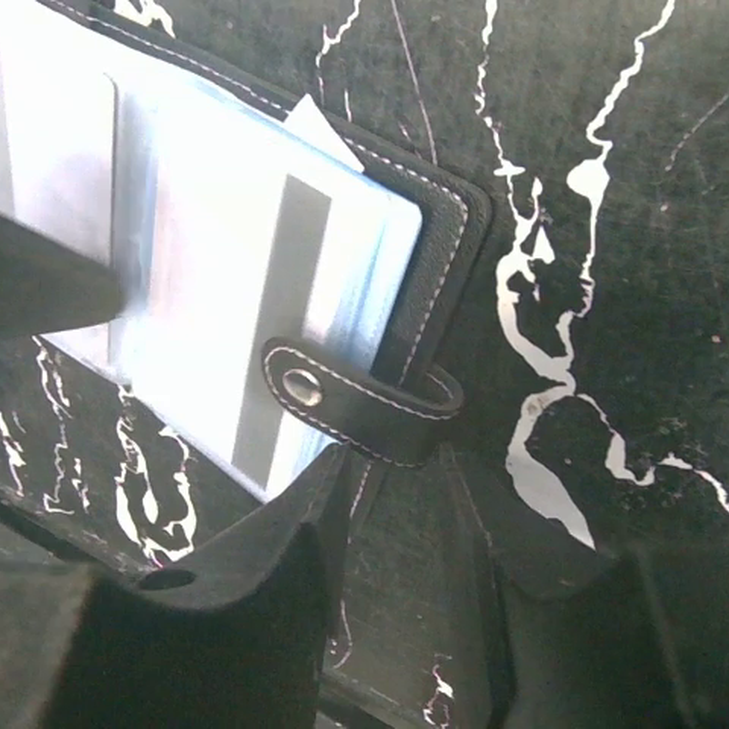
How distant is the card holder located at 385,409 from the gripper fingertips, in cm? Around 1.7 centimetres.
